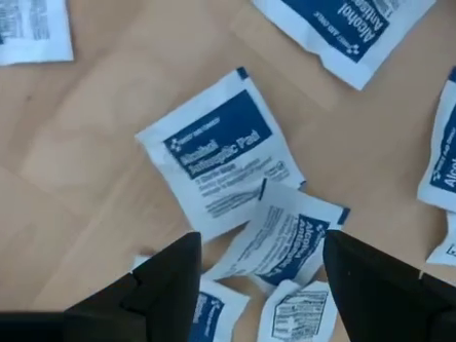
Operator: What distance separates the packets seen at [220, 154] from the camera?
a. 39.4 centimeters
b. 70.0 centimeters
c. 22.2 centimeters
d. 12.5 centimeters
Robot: d
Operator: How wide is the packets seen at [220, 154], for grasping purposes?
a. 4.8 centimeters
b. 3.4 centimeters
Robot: a
